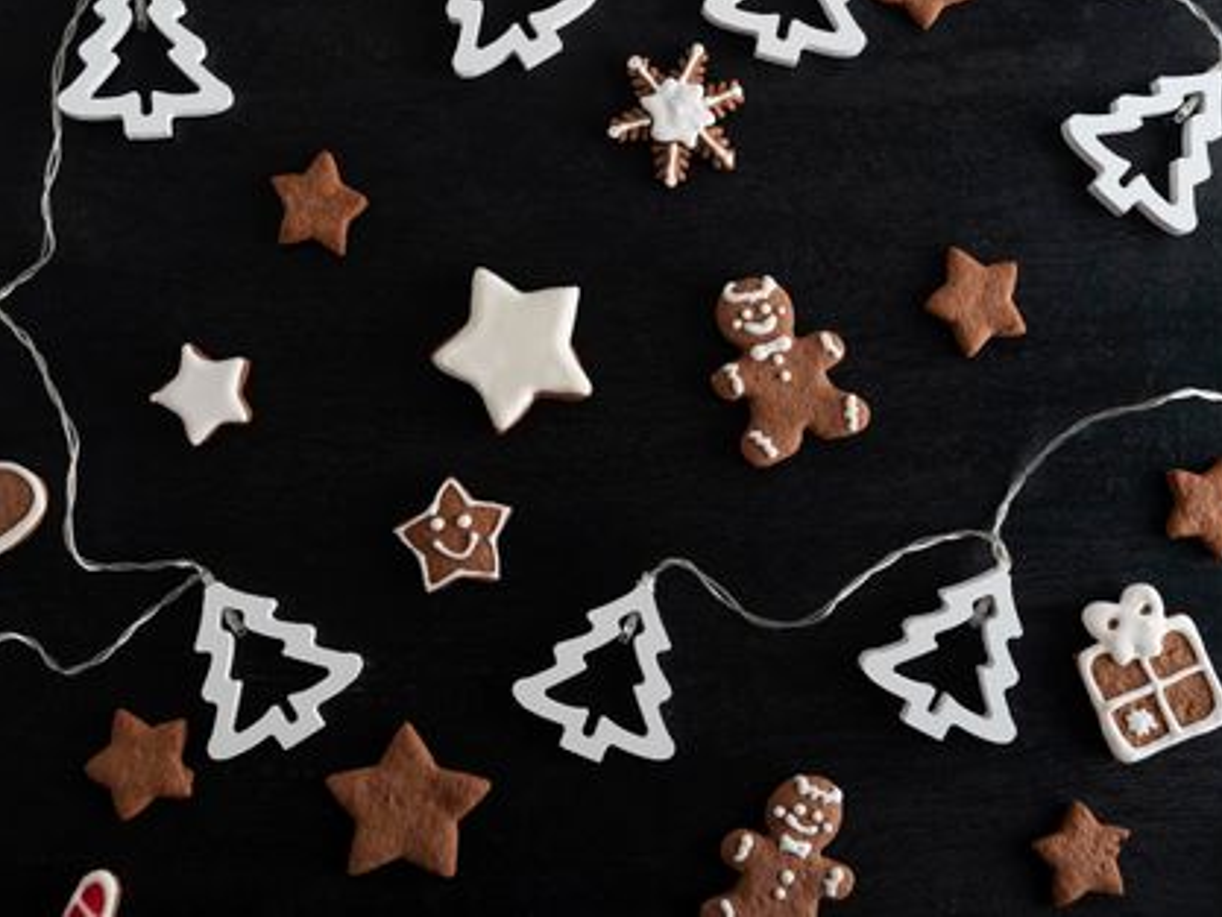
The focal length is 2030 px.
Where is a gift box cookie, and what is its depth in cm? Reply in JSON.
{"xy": [1150, 675], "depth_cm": 80.2}
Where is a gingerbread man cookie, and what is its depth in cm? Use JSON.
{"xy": [780, 373], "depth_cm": 81.1}
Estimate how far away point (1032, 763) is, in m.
0.804
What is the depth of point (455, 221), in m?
0.828
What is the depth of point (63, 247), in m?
0.830
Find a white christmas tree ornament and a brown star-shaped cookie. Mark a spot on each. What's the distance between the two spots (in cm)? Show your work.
White christmas tree ornament: pixel (109, 62), depth ≈ 83.2 cm
Brown star-shaped cookie: pixel (405, 807), depth ≈ 79.4 cm
Offset in the image plane ≈ 32.3 cm
Depth offset = 83.2 - 79.4 = 3.8 cm
Distance = sqrt(offset in the image plane^2 + depth offset^2) = sqrt(32.3^2 + 3.8^2) = 32.5 cm
